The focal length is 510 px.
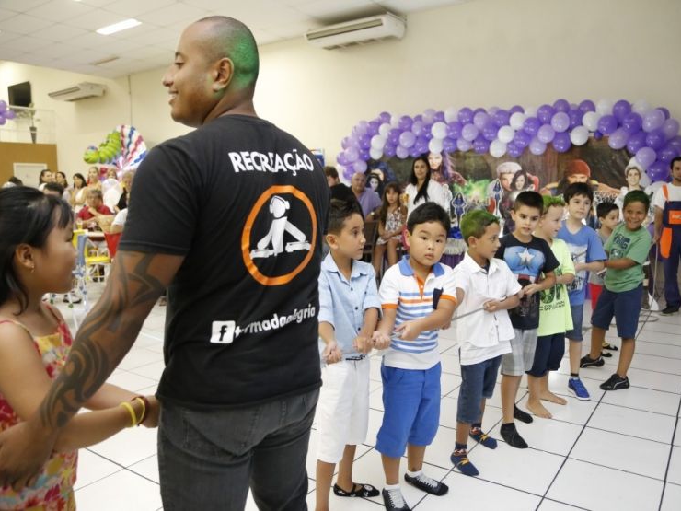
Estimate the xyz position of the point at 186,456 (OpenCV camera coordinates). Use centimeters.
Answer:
(-29, 37, 97)

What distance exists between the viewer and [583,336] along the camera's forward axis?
4476 millimetres

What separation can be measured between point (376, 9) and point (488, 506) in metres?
6.68

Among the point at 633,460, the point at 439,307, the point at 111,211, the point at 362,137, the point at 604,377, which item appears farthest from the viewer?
the point at 362,137

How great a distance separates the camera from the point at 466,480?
227 cm

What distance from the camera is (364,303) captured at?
6.40ft

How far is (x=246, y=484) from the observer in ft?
3.38

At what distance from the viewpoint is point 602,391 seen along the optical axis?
10.7 ft

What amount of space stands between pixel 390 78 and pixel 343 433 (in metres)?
6.58

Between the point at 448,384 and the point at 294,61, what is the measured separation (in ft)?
22.1

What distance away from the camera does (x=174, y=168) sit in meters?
0.85

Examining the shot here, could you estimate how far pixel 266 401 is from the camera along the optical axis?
3.23 ft

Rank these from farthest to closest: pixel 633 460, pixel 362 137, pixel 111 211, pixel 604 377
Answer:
pixel 362 137
pixel 111 211
pixel 604 377
pixel 633 460

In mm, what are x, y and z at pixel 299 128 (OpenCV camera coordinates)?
(-690, -2151, 8719)

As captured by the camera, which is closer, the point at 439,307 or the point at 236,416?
the point at 236,416

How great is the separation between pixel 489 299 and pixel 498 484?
0.81 metres

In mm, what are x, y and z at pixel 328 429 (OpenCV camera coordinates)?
(-41, 633, 1872)

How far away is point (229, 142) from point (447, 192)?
19.4ft

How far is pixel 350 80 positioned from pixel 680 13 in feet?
14.2

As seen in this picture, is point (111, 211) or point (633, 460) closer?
point (633, 460)

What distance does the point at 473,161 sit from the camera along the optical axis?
260 inches

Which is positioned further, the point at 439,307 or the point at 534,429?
the point at 534,429

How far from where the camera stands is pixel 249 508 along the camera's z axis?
208cm
